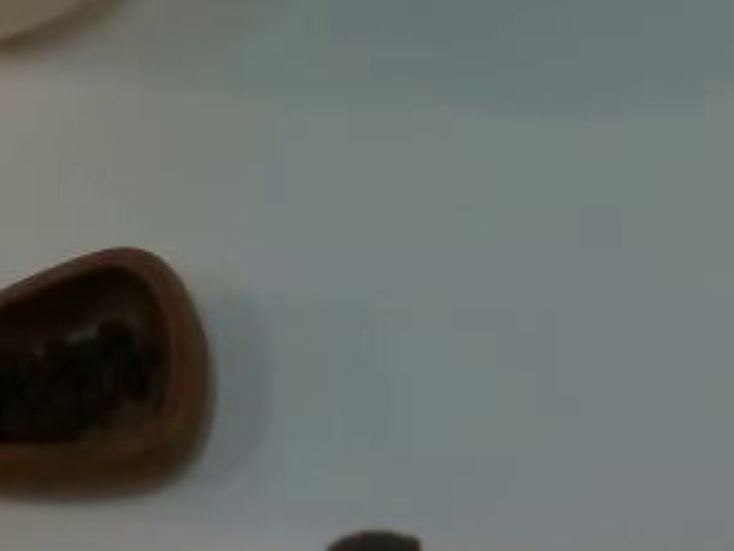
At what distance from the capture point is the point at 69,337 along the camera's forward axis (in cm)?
47.8

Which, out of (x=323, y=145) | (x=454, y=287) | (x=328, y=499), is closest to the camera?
(x=328, y=499)

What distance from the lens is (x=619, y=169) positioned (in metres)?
0.503

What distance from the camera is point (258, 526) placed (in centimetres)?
44.2

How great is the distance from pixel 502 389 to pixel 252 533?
80mm

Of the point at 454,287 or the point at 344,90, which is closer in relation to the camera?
the point at 454,287

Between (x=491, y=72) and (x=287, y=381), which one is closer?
(x=287, y=381)

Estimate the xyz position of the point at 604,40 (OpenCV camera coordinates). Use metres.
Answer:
(0.081, -0.080, 0.539)

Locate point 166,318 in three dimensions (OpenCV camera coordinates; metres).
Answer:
(-0.057, 0.012, 0.463)

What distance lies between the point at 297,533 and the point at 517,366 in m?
0.079

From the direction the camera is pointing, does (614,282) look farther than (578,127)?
No

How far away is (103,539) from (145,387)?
43mm

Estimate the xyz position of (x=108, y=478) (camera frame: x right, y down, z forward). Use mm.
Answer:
(-69, 55, 443)

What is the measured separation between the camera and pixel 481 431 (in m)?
0.451

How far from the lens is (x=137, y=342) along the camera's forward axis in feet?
1.538

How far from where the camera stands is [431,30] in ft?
1.810

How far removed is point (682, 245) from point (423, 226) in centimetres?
8.1

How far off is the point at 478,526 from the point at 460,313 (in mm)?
71

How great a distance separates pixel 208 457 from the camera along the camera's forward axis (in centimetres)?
45.7

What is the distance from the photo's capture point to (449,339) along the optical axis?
1.545 feet

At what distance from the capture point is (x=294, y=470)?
17.74 inches

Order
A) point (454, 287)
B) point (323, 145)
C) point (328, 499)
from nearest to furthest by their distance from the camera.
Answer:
point (328, 499)
point (454, 287)
point (323, 145)

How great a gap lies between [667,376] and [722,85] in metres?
0.118
